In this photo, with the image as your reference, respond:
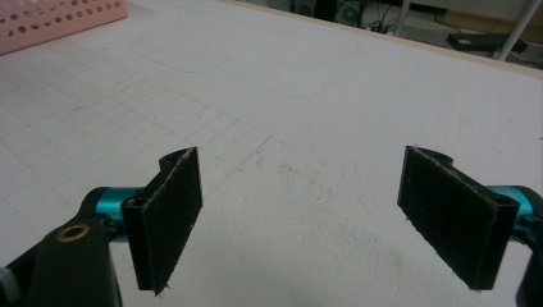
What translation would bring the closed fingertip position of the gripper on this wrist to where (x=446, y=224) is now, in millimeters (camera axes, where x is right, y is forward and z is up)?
(41, -33, -14)

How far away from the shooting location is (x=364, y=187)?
0.672ft

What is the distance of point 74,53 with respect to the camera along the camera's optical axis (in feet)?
1.213

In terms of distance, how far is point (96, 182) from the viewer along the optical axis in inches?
8.24

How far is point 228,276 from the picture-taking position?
0.522ft

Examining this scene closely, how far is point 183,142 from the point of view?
9.48 inches

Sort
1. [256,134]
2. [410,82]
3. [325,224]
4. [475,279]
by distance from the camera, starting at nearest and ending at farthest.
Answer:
[475,279] < [325,224] < [256,134] < [410,82]

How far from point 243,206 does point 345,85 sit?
189 millimetres

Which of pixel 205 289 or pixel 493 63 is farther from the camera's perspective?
pixel 493 63

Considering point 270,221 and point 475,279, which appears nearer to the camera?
point 475,279

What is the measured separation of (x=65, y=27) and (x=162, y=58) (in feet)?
0.576

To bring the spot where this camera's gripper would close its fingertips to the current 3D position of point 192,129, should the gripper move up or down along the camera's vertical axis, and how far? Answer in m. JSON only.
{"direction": "up", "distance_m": 0.028}

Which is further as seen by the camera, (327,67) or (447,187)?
(327,67)

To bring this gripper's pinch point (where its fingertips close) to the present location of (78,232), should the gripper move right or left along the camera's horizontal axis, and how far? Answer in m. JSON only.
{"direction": "left", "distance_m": 0.051}

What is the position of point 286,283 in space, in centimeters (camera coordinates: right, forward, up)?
(0.8, 15.6, -7.3)

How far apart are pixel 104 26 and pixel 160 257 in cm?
49.5

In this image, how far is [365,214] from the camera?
189 millimetres

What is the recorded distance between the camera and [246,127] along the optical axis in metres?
0.255

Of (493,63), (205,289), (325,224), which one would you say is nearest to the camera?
(205,289)

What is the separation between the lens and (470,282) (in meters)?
0.070

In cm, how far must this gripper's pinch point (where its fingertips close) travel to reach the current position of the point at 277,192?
9.2

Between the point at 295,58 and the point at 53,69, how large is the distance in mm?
298

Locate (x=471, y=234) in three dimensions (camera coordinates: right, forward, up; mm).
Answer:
(50, 69, -21)

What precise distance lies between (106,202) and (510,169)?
0.897 feet

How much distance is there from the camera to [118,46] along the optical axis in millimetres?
385

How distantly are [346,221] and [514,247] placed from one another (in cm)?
10.2

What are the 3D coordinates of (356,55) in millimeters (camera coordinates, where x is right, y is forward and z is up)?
(110, 359, 126)
